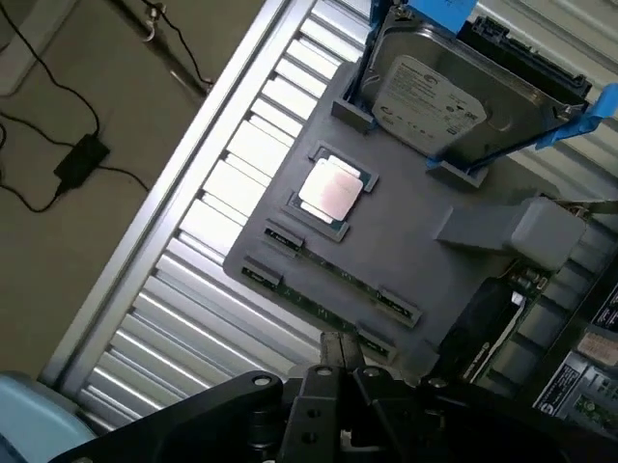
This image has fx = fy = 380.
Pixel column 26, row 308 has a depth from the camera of 1.214m.
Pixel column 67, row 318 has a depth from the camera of 1.212m.
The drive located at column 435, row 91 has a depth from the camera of 0.211m.
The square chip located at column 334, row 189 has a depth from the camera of 0.305m.
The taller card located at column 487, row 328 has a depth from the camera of 0.252m.
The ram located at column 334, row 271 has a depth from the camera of 0.318m.
